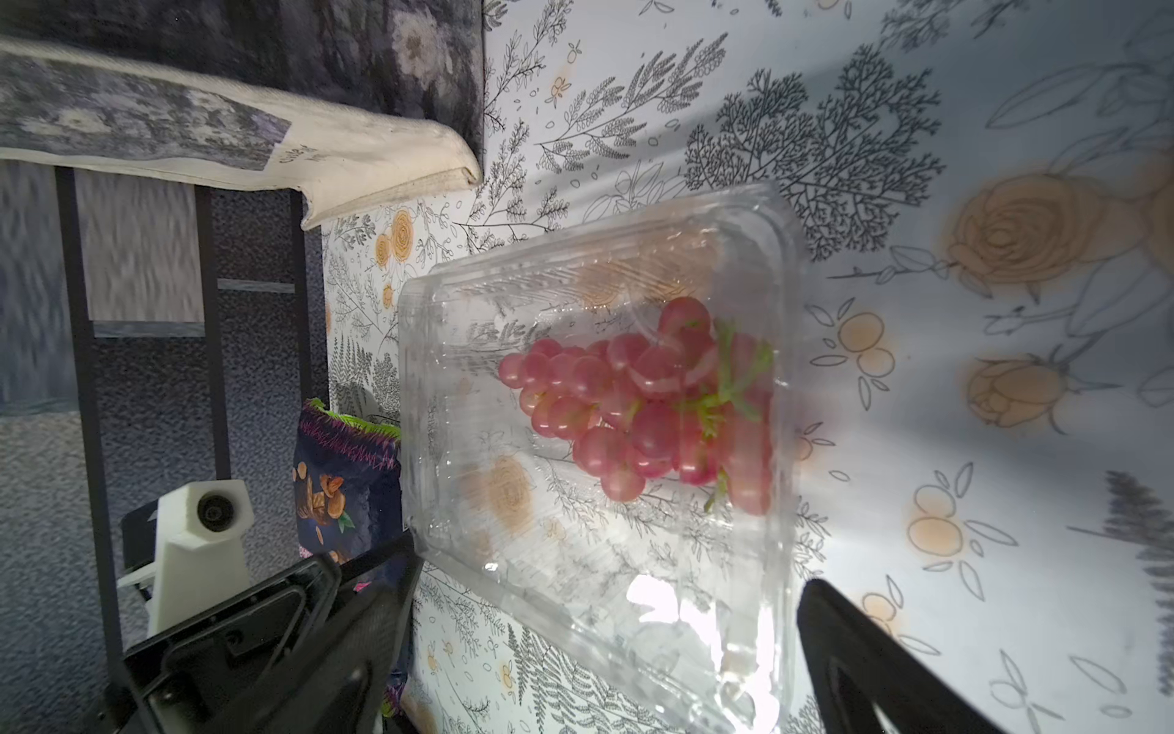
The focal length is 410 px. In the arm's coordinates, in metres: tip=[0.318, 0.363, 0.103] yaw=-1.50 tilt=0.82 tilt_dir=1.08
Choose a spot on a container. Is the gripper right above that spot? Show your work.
Container: at (650, 582)
Spot straight below the gripper: (749, 499)
Error right in the image ≈ -0.046 m
Error up in the image ≈ -0.049 m
Image right, in the arm's axes = (cos(yaw), sin(yaw)) = (cos(-1.50), sin(-1.50)) = (0.071, -0.997)
Image up, in the arm's axes = (-sin(yaw), cos(yaw)) = (0.997, 0.071)
Move = error right × image right + error up × image up = -0.046 × (0.071, -0.997) + (-0.049) × (0.997, 0.071) = (-0.052, 0.042) m
Target = tip + move = (0.318, 0.363) + (-0.052, 0.042) = (0.266, 0.405) m
Distance to move = √((-0.052)² + 0.042²) = 0.067 m
Lined up (within 0.02 m)? 0.067 ≥ 0.02, so no
